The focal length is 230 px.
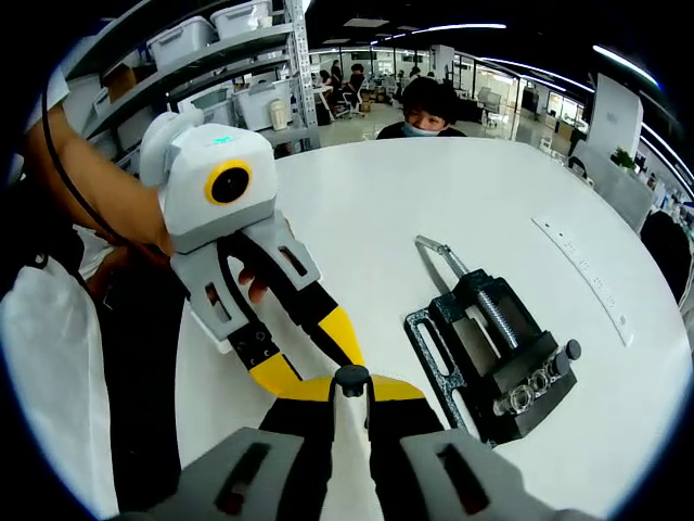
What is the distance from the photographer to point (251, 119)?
0.897 meters

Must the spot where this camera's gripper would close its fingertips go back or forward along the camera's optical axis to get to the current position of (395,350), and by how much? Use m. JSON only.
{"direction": "forward", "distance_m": 0.071}

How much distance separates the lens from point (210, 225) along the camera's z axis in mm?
112

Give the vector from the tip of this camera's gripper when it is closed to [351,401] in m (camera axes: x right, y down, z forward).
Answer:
(-0.003, 0.048, 0.042)

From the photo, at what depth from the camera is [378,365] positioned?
0.188m

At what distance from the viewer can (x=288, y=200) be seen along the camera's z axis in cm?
38.2

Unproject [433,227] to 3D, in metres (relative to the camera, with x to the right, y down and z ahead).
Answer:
(0.116, -0.058, 0.306)

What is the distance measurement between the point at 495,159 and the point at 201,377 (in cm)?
76.9

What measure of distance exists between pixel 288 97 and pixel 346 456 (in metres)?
1.260

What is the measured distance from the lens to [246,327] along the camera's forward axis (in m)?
0.114

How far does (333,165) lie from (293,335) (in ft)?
1.286

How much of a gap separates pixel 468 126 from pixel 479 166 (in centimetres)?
421.6

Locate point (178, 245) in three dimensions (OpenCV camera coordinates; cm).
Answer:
(-10.1, -1.3, 10.7)

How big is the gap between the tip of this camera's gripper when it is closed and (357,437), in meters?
0.075

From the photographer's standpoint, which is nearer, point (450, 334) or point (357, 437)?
point (357, 437)

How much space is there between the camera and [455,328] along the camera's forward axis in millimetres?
178

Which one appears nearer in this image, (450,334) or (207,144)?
(207,144)

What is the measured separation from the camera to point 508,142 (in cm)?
65.0

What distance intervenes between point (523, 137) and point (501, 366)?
211.59 inches

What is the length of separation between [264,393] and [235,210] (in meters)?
0.156

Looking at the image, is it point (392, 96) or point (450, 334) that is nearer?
point (450, 334)

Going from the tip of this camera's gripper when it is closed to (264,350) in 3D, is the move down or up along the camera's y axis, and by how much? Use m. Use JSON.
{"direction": "up", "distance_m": 0.018}

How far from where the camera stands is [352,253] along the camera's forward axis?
282 mm

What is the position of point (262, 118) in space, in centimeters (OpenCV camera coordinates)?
(-44.1, -75.0, 91.3)

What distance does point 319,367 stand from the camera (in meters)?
0.189

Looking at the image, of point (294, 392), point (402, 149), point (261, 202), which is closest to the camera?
point (294, 392)

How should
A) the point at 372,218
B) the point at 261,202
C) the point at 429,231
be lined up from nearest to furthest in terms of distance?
the point at 261,202 → the point at 429,231 → the point at 372,218
